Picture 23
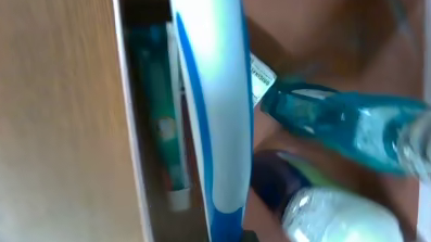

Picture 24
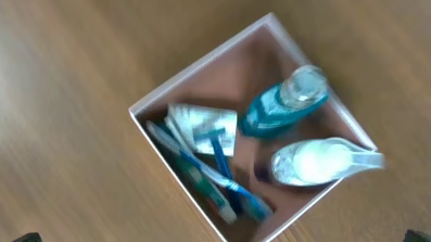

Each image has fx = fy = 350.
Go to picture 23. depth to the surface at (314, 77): 298 millimeters
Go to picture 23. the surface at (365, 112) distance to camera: 168 millimeters
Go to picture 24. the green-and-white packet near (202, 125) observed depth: 434 millimeters
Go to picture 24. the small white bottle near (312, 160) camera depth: 339 millimeters
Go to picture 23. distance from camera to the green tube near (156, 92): 244 millimeters
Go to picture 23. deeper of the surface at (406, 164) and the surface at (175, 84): the surface at (175, 84)
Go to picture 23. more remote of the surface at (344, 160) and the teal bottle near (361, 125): the surface at (344, 160)
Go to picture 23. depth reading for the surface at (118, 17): 177 millimeters
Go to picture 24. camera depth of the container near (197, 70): 387 millimeters
